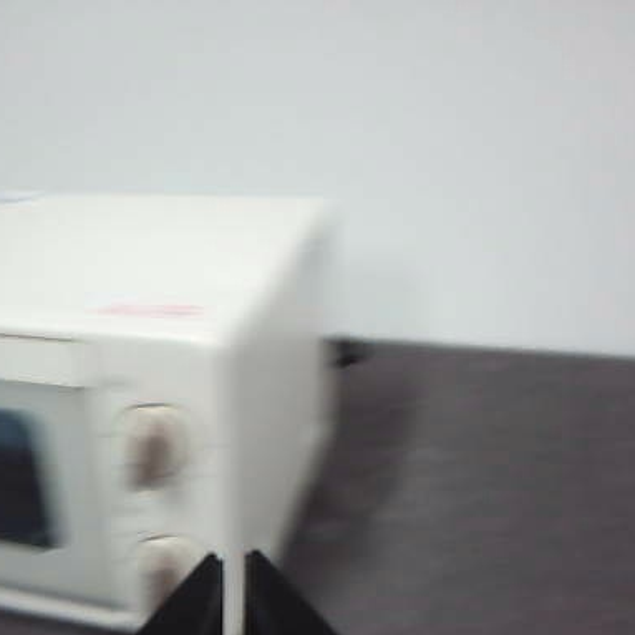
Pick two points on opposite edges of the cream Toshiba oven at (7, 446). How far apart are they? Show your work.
Physical size: about 27.5 cm
Endpoints: (5, 606), (12, 194)
Size in pixels = sqrt((12 - 5)^2 + (606 - 194)^2) = 412 px
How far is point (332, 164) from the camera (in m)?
0.69
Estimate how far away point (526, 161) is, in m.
0.64
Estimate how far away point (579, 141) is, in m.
0.62
